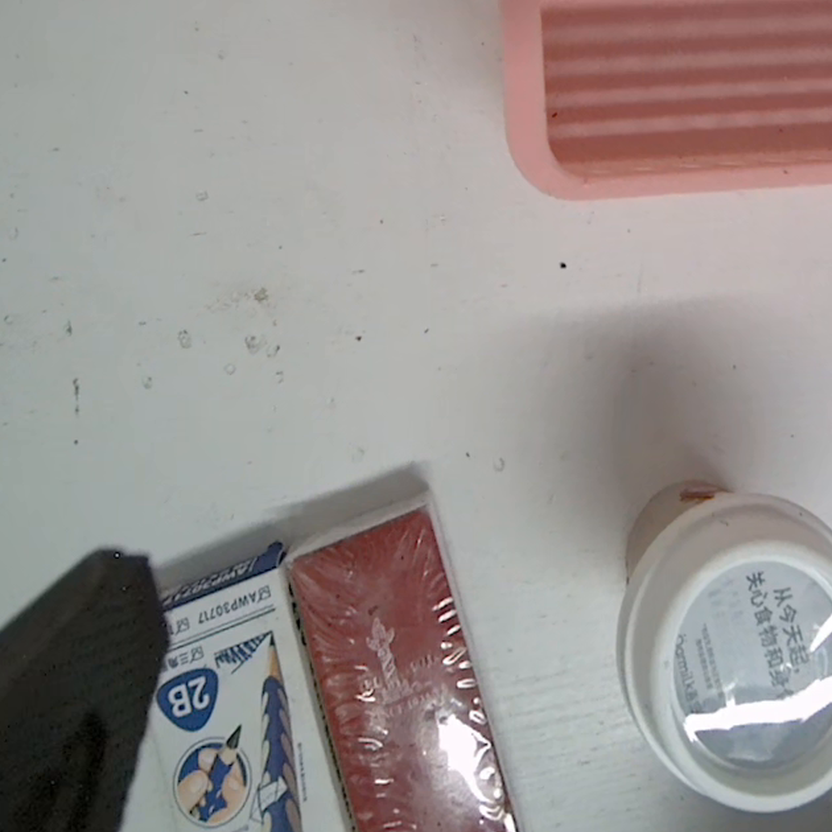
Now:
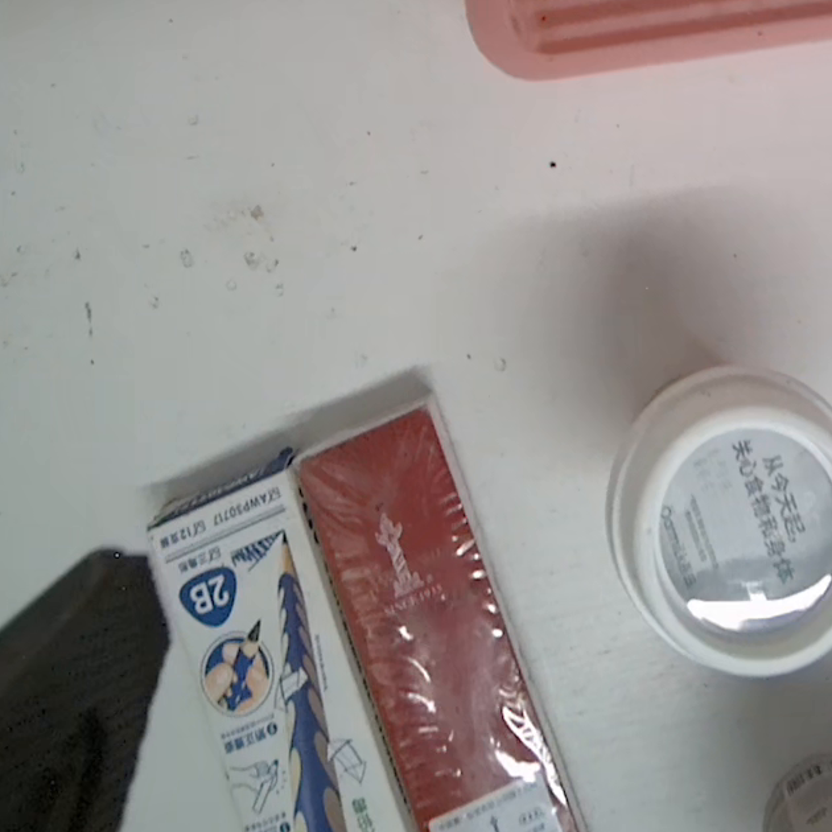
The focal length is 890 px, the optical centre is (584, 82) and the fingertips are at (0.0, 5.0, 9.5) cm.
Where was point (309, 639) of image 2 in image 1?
[291, 747]
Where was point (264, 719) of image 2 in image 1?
[238, 830]
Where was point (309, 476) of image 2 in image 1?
[301, 575]
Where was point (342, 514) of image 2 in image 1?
[333, 616]
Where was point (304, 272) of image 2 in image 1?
[306, 360]
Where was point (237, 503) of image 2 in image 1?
[224, 601]
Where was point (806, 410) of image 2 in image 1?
[815, 541]
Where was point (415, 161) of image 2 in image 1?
[426, 253]
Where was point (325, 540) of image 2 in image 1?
[313, 643]
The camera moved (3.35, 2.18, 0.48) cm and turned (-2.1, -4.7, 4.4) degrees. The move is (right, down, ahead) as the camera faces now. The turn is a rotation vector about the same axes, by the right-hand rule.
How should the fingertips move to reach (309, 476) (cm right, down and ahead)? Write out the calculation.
Match in image 1: (301, 575)
Lens distortion: small
With the camera's turn undone = (301, 575) rotated by (2.1, 4.7, -4.4) degrees = (420, 540)
Parallax in x = 420 − 309 = 111 px
Pixels from centre = 420 − 584 = -164 px
Depth = (focal length × move right − pixels from centre × move ahead) / parallax = (890 × 3.35 − (-164) × 0.48) / 111 = (2981.5 − (-78.72)) / 111 = 3060.22 / 111 = 27.6 cm
Right of the camera ≈ -8.5 cm
Down from the camera ≈ 11.4 cm
From the fingertips = (right, down, depth) − fingertips = (-8.5, 11.4, 27.6) − (0.0, 5.0, 9.5) = (-8.5, 6.4, 18.1) cm
Is that point where the fingertips would close? no
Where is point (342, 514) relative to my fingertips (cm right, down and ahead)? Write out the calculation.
Match in image 1: (333, 616)
Lens distortion: small
With the camera's turn undone = (333, 616) rotated by (2.1, 4.7, -4.4) degrees = (453, 578)
Parallax in x = 453 − 342 = 111 px
Pixels from centre = 453 − 584 = -131 px
Depth = (focal length × move right − pixels from centre × move ahead) / parallax = (890 × 3.35 − (-131) × 0.48) / 111 = (2981.5 − (-62.88)) / 111 = 3044.38 / 111 = 27.4 cm
Right of the camera ≈ -7.4 cm
Down from the camera ≈ 12.5 cm
From the fingertips = (right, down, depth) − fingertips = (-7.4, 12.5, 27.4) − (0.0, 5.0, 9.5) = (-7.4, 7.5, 17.9) cm
Is that point where the fingertips would close? no
